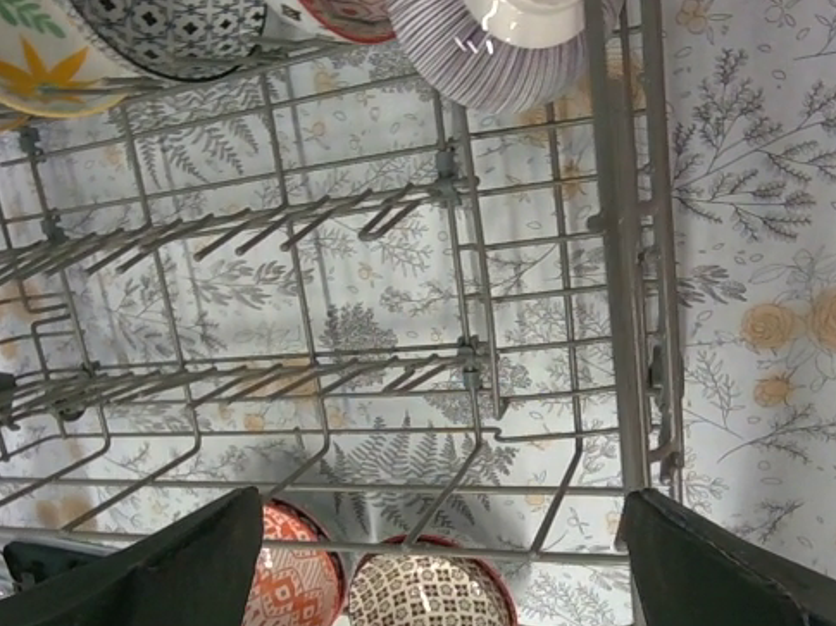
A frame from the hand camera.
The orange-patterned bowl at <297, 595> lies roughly 394 mm from the fingertips.
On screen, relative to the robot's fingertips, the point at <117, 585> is lower.
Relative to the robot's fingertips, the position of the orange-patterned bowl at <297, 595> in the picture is lower.
